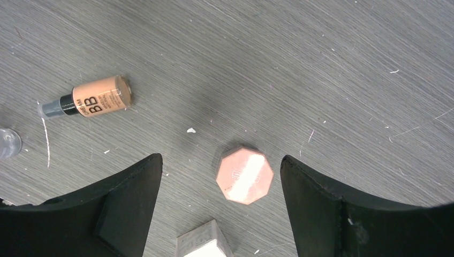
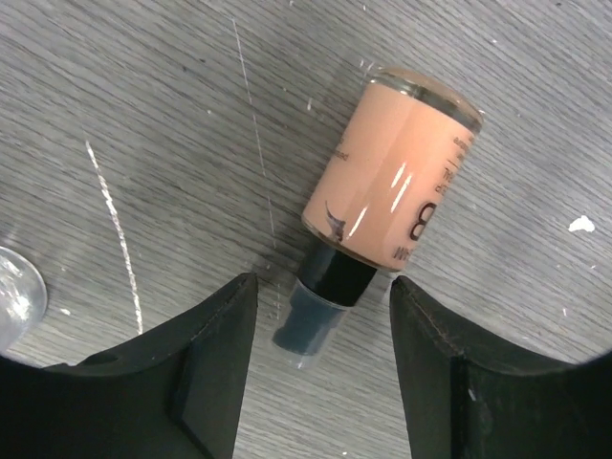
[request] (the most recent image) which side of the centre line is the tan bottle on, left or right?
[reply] Right
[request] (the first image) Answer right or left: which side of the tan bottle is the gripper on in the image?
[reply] Right
